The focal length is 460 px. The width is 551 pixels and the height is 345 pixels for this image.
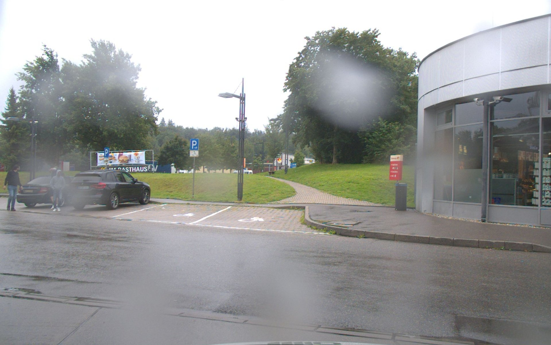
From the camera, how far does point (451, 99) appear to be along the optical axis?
1500cm

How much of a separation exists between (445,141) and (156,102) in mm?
43275

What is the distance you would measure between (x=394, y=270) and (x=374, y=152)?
123 feet

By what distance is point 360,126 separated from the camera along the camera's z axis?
4940 cm

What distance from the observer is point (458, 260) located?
330 inches

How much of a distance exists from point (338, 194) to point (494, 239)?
14.7m

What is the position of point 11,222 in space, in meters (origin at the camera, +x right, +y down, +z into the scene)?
(-11.23, 2.09, 19.40)

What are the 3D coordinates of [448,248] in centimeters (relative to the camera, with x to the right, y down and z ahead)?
(349, 156, 960)

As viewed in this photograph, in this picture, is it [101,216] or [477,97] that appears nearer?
[477,97]

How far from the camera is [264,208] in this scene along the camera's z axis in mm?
19220

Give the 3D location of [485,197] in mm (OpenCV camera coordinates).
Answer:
(6119, 787, 13790)

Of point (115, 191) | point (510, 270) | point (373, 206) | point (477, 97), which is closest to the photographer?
point (510, 270)

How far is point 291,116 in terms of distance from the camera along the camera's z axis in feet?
150

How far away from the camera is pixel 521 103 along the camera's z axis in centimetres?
1516

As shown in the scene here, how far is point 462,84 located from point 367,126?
1197 inches

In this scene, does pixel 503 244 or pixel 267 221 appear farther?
pixel 267 221

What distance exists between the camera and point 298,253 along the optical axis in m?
8.85

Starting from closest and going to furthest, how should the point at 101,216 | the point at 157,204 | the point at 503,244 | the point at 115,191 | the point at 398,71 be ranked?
1. the point at 503,244
2. the point at 101,216
3. the point at 115,191
4. the point at 157,204
5. the point at 398,71

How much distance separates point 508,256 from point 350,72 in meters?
34.4

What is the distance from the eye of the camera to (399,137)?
44.9 metres

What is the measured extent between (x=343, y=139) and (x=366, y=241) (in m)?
35.6

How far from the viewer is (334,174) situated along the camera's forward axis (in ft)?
115

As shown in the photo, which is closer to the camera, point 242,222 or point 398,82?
point 242,222
